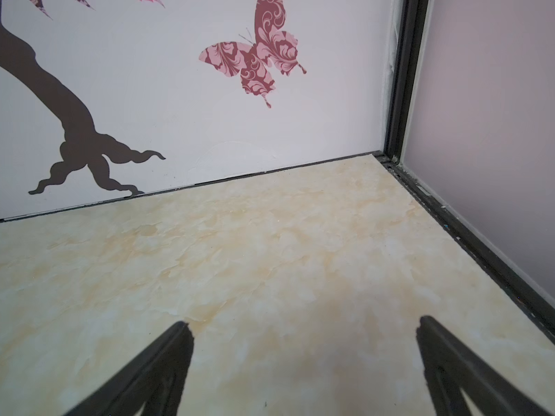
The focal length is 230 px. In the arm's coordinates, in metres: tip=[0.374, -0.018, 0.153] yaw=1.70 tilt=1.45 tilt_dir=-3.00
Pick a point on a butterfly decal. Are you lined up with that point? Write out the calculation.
Butterfly decal: at (254, 61)
Where the gripper would land if it went straight down: below the image
Error right in the image ≈ -0.088 m
Error up in the image ≈ 0.432 m
Image right, in the arm's axes = (cos(yaw), sin(yaw)) = (cos(1.70), sin(1.70)) = (-0.129, 0.992)
Image up, in the arm's axes = (-sin(yaw), cos(yaw)) = (-0.992, -0.129)
Move = error right · image right + error up · image up = -0.088 · (-0.129, 0.992) + 0.432 · (-0.992, -0.129) = (-0.417, -0.143) m
Goal = tip + move = (0.374, -0.018) + (-0.417, -0.143) = (-0.043, -0.161) m
Length of the move = √((-0.417)² + (-0.143)²) = 0.441 m
Lined up (within 0.02 m)? 0.441 ≥ 0.02, so no
